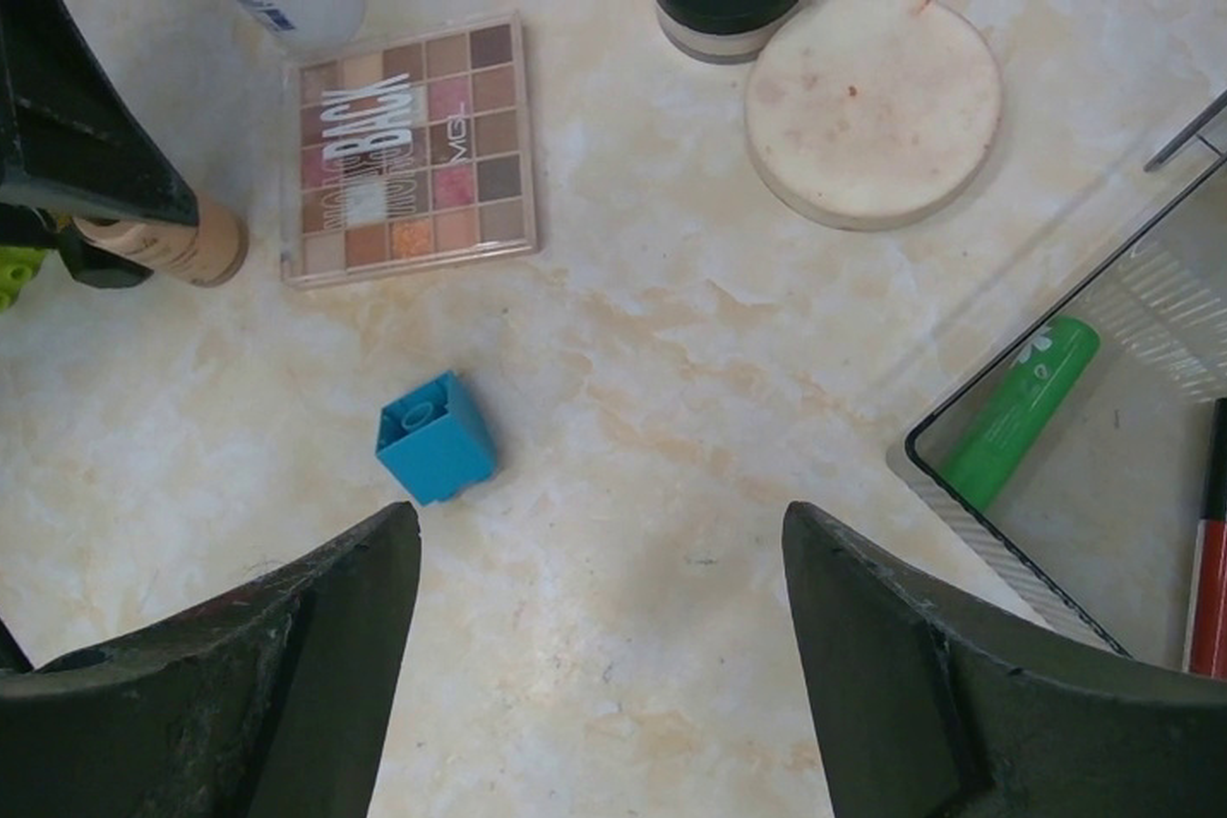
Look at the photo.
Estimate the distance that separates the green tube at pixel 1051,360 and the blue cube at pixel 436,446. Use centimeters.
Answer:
roughly 20.2cm
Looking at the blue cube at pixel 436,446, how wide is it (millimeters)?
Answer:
I'd put it at 37mm.
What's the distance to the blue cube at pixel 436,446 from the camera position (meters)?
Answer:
0.258m, roughly.
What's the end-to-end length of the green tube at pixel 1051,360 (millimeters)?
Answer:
Best guess, 65mm.
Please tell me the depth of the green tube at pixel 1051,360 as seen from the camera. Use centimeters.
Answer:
The green tube at pixel 1051,360 sits about 22.9cm away.
